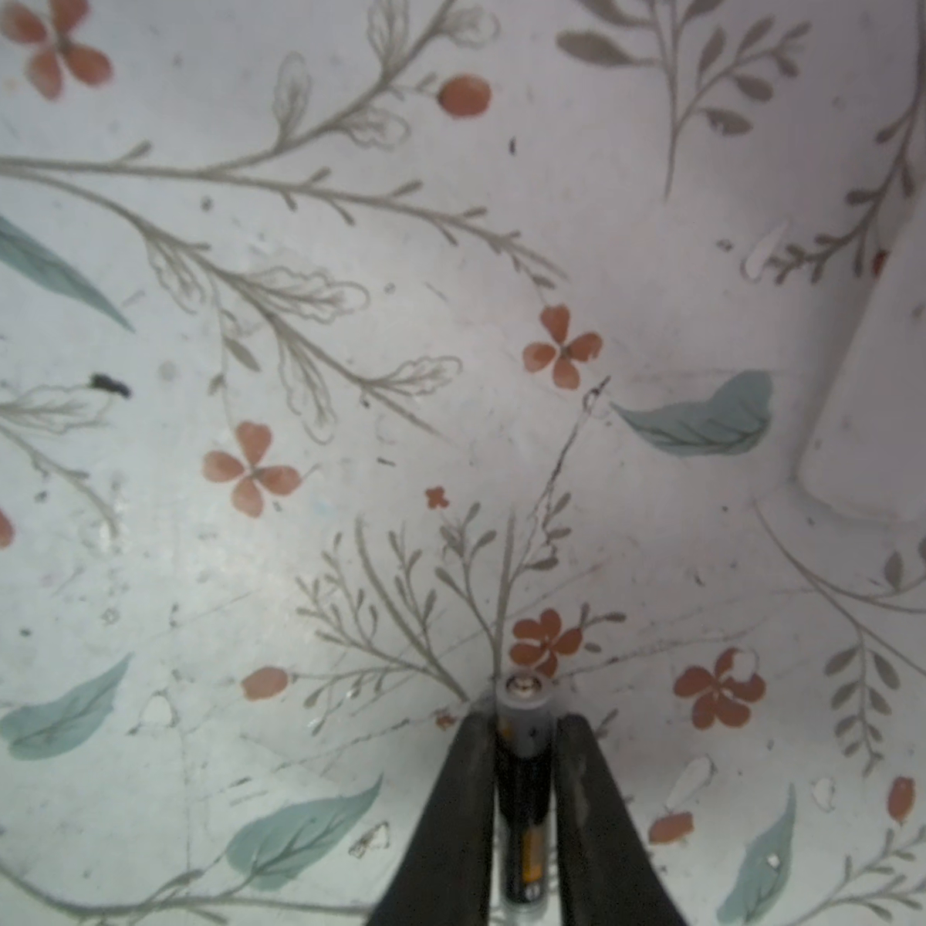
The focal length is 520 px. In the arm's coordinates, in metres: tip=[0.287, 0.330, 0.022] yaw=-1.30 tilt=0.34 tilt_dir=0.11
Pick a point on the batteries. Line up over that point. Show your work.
Batteries: at (523, 789)
Where the gripper would land: (521, 746)
Offset right in the image ≈ 0.001 m
Offset up in the image ≈ -0.005 m
Image right, in the arm's axes = (cos(yaw), sin(yaw)) = (cos(-1.30), sin(-1.30)) = (0.267, -0.964)
Image up, in the arm's axes = (-sin(yaw), cos(yaw)) = (0.964, 0.267)
Move = offset right × image right + offset up × image up = 0.001 × (0.267, -0.964) + (-0.005) × (0.964, 0.267) = (-0.005, -0.002) m
New position = tip + move = (0.287, 0.330) + (-0.005, -0.002) = (0.282, 0.328) m
Distance to move = √((-0.005)² + (-0.002)²) = 0.005 m
Lined up to begin with (within 0.02 m)? 0.005 < 0.02, so yes
